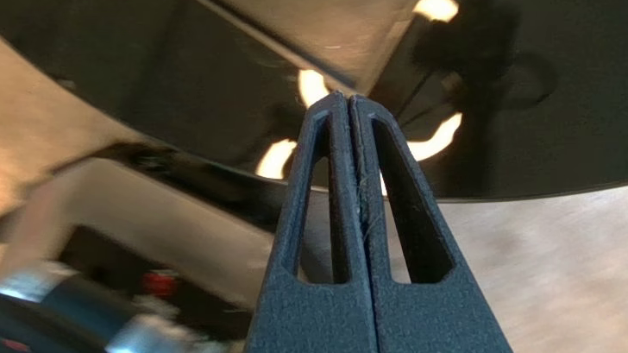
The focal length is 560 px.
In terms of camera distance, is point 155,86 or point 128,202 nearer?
point 155,86

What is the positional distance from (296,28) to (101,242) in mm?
468

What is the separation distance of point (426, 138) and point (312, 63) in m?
0.084

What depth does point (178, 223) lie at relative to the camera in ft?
2.116

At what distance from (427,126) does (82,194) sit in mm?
496

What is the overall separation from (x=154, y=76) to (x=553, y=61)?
252 mm

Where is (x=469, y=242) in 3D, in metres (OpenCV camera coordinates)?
(0.223, 0.095, 0.811)

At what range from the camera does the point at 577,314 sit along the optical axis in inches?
31.74

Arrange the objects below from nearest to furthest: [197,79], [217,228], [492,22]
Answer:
[492,22] → [197,79] → [217,228]

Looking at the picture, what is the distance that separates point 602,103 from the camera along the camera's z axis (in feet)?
0.999

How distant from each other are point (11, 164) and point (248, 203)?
57.8 cm

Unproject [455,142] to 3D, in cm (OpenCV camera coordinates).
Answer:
(8.4, -2.0, 33.4)

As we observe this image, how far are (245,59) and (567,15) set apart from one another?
19.0 cm

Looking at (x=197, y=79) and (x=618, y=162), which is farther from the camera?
(x=197, y=79)

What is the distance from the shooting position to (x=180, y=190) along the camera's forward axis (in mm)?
638

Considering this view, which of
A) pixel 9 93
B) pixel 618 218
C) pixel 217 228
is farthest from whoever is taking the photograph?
pixel 9 93

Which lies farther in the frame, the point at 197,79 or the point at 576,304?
the point at 576,304

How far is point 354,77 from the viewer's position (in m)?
0.335

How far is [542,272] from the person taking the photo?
0.799 m

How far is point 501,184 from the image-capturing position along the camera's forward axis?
334 mm

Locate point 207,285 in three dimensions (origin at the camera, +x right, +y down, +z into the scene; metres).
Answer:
(-0.125, 0.126, 0.658)

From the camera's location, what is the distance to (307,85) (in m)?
0.347

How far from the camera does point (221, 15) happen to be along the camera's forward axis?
0.343 meters
